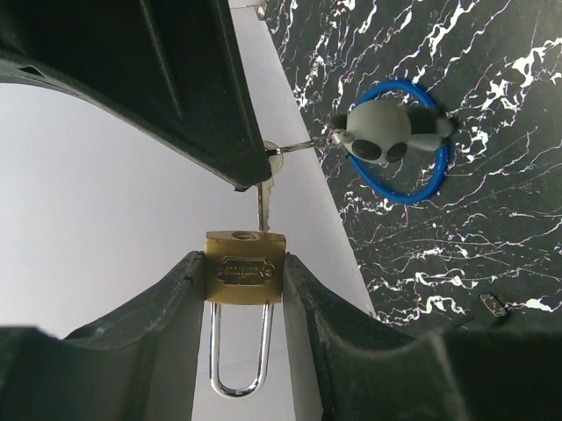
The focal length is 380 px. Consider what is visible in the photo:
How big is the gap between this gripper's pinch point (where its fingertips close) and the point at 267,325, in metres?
0.03

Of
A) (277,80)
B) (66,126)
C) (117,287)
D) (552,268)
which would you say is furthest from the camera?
(277,80)

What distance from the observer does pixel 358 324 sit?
80 millimetres

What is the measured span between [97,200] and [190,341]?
68.2cm

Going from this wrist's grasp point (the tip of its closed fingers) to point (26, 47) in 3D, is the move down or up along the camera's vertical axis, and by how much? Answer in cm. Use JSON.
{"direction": "up", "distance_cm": 6.5}

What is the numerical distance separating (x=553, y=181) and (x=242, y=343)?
535 millimetres

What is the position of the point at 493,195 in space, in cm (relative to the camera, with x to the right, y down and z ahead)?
(23.8, -1.7, 44.6)

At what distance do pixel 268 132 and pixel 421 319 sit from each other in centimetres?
48.3

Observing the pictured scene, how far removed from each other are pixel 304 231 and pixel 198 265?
67.7 cm

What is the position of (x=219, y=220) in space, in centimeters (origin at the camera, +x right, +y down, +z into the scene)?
(-12.5, 2.0, 75.7)

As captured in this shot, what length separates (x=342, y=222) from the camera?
2.707 ft

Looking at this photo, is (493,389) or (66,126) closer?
(493,389)

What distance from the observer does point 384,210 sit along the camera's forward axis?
2.131 ft

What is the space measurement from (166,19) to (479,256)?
47.7cm

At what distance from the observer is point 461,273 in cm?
52.0

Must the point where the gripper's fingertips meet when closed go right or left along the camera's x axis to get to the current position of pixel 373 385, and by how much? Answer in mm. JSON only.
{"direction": "right", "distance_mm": 27}

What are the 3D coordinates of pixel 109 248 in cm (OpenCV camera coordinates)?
(-32.1, 7.1, 68.5)

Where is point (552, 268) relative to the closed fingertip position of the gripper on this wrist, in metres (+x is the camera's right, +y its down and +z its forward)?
(0.289, 0.040, 0.255)

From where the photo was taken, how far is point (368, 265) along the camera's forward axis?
2.423 feet

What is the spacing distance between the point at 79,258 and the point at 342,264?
51.1cm

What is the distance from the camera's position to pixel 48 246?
657 mm

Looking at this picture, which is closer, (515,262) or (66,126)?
(515,262)

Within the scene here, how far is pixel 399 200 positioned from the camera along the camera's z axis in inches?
23.28

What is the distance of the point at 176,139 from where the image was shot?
0.407ft

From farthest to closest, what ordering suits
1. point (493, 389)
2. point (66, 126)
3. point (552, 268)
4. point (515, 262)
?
point (66, 126)
point (515, 262)
point (552, 268)
point (493, 389)

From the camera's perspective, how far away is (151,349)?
0.211 feet
